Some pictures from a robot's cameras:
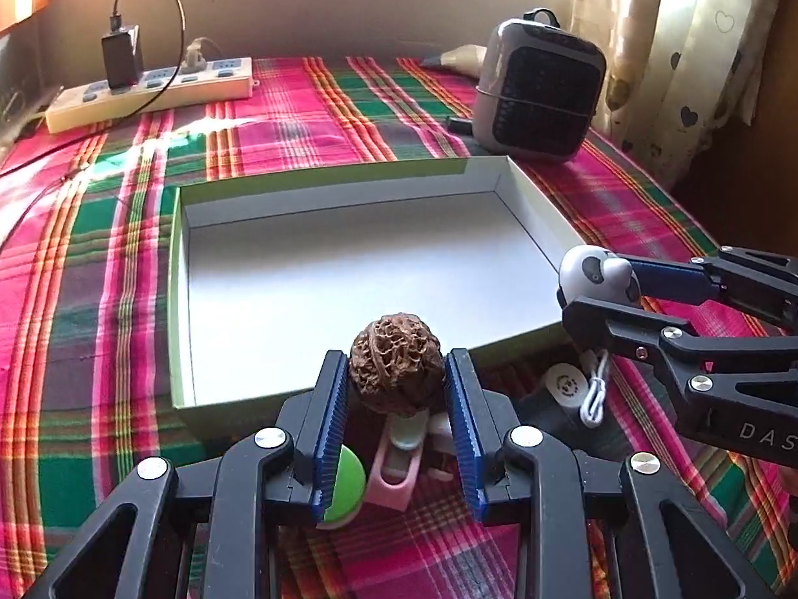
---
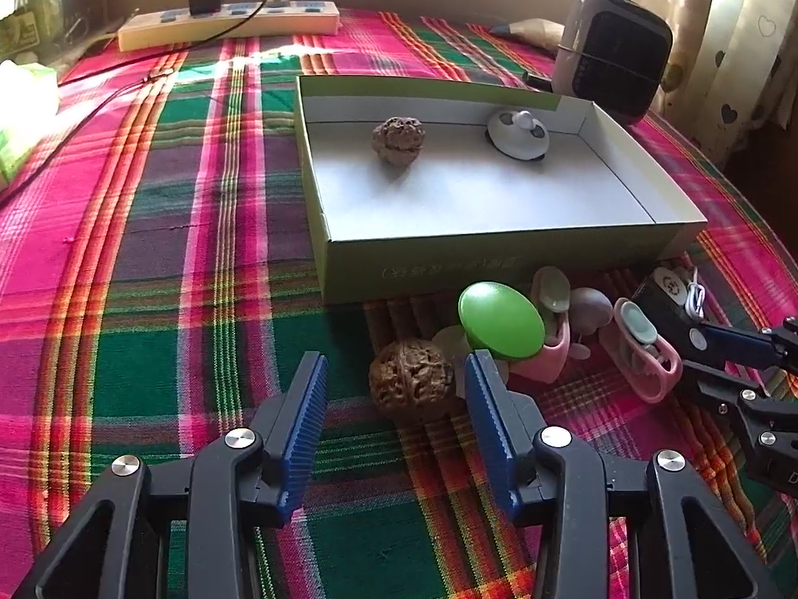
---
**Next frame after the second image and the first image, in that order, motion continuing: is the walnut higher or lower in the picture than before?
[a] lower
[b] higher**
a

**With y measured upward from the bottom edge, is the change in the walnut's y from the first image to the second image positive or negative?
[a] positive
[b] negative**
a

